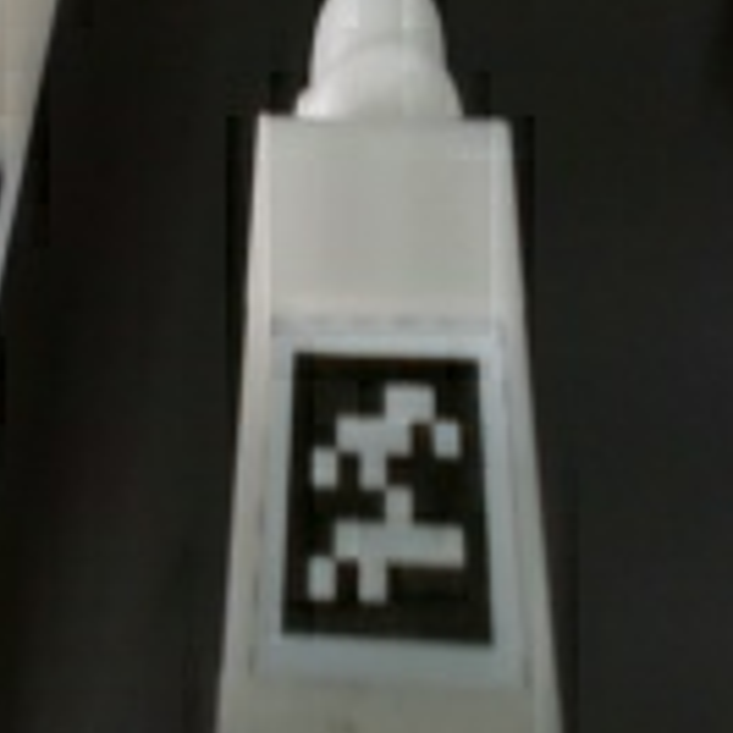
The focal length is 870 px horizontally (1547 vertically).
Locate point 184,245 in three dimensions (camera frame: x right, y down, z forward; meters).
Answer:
(-0.040, -0.015, 0.190)

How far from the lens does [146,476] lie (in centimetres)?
18.4

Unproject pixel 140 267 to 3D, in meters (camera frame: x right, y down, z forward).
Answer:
(-0.050, -0.012, 0.189)

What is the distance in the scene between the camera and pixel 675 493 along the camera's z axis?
0.18 meters

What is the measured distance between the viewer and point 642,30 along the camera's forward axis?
19.7cm

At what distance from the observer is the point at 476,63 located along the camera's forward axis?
196mm

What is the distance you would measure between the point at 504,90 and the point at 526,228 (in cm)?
1.8

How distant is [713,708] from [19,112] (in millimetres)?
160

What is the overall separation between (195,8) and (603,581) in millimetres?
113

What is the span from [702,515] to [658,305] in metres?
0.03

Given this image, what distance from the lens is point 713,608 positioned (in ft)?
0.60

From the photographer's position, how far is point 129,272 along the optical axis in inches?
7.44

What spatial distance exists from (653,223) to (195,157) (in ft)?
0.33

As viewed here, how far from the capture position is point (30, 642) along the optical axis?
0.18 meters

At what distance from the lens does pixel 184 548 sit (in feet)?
0.60

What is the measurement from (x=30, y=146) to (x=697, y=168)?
146 millimetres

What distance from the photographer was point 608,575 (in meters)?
0.18

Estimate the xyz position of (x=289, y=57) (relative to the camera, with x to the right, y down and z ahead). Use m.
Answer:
(-0.017, -0.039, 0.195)
